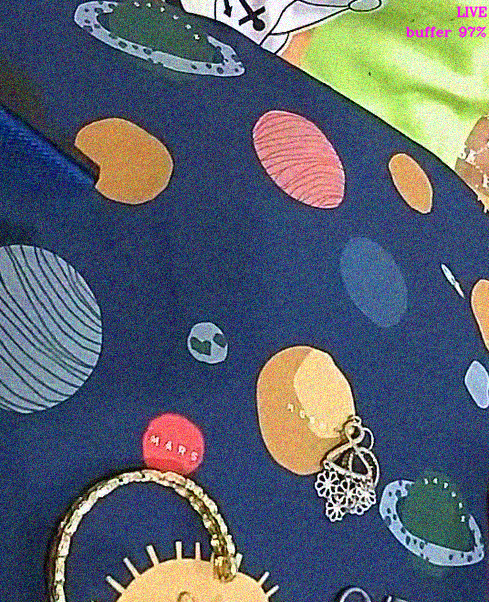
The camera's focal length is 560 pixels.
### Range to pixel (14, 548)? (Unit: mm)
128

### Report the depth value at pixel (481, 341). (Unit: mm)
284

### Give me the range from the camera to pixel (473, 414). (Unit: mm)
260

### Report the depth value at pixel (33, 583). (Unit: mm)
127

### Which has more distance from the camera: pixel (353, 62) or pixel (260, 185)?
pixel (353, 62)

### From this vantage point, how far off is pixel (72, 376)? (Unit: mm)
153

